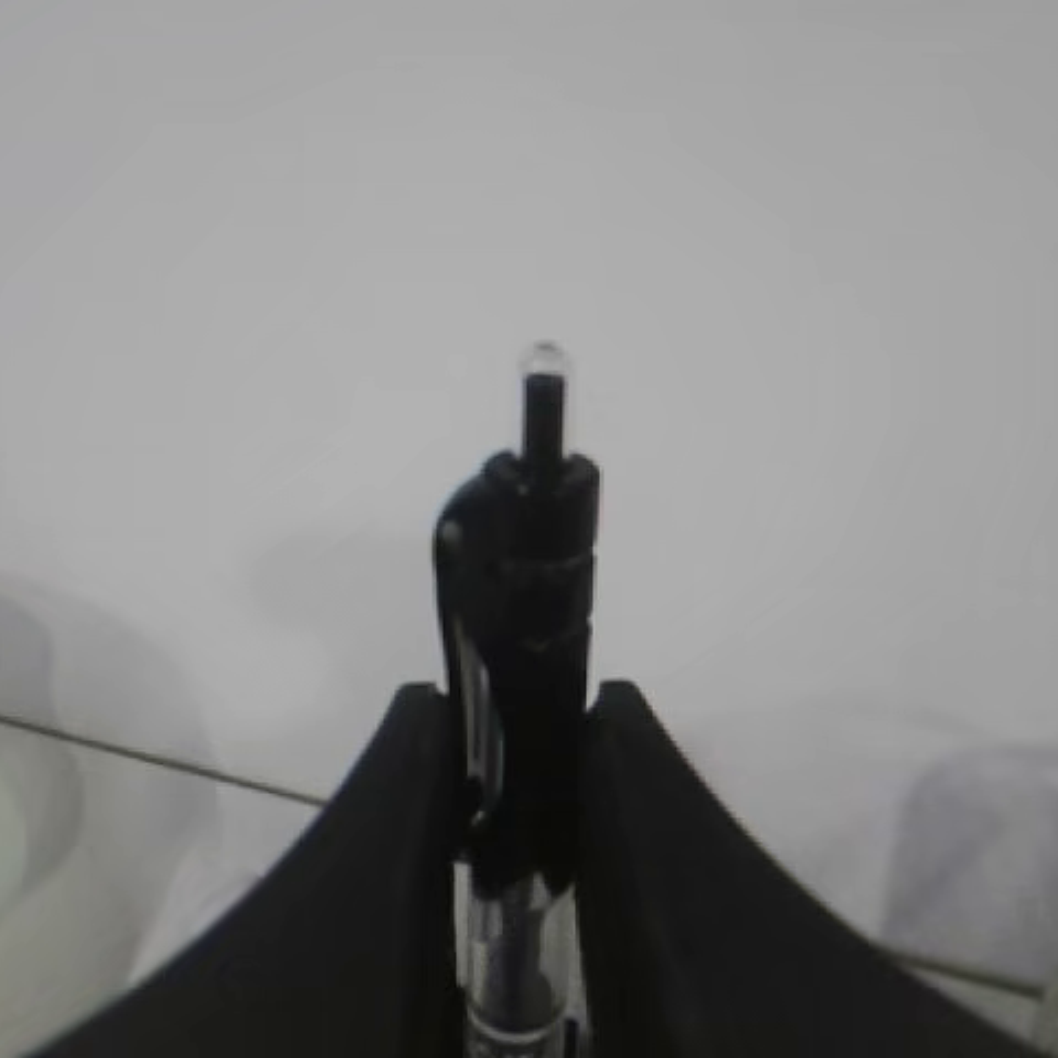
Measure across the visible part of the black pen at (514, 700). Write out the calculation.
Real size ≈ 1.4 cm
Endpoints: (453, 697), (587, 705)
Size in the image = sqrt((587 - 453)^2 + (705 - 697)^2) = 134 px
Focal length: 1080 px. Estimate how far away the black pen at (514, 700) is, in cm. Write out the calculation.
Distance from the camera = focal length * real size / size in the image = 1080 * 1.4 / 134 = 11.3 cm
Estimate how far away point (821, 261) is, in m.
0.508
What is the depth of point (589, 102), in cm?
60.3
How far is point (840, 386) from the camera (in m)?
0.455
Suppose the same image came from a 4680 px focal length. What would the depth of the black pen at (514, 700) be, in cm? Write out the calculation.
Distance from the camera = focal length * real size / size in the image = 4680 * 1.4 / 134 = 48.9 cm
